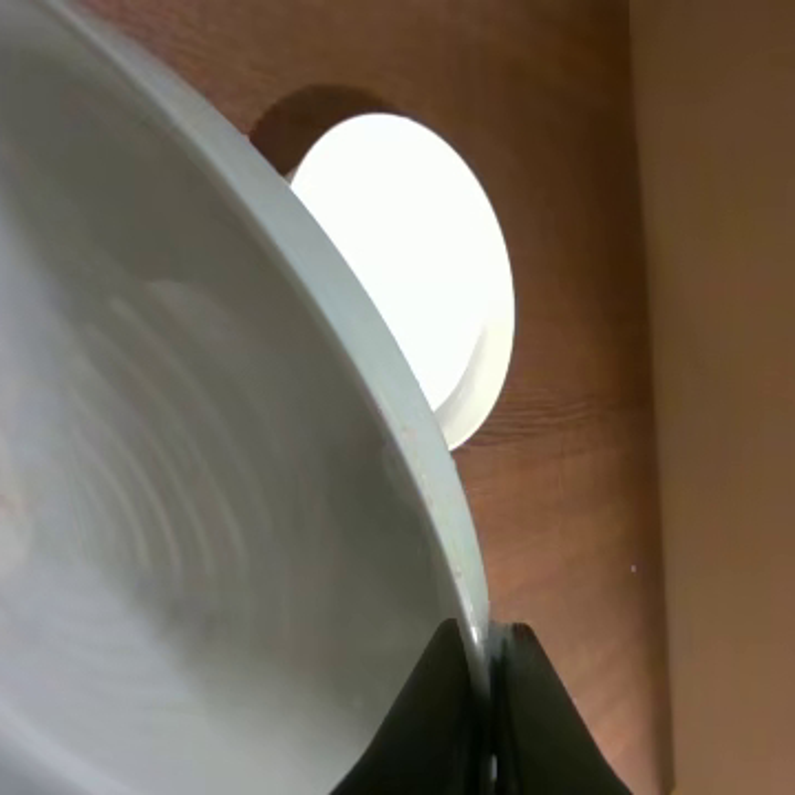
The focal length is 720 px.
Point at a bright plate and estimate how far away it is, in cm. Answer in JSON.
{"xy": [411, 246], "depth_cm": 41.4}
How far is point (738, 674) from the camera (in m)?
0.660
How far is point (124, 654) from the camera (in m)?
0.123
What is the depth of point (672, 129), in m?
0.662
